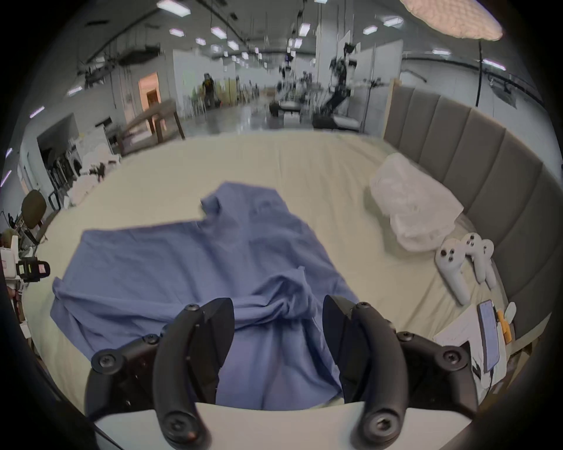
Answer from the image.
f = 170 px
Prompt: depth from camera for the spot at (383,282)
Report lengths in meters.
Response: Approximately 0.217 m

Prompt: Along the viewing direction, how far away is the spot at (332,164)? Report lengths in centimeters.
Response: Approximately 47.4 cm

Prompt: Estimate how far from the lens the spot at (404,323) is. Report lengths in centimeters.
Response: Approximately 16.7 cm

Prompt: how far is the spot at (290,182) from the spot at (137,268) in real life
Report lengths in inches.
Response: Approximately 14.8 in

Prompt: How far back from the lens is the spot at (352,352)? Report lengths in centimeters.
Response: Approximately 6.3 cm

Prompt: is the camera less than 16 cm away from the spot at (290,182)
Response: Nope

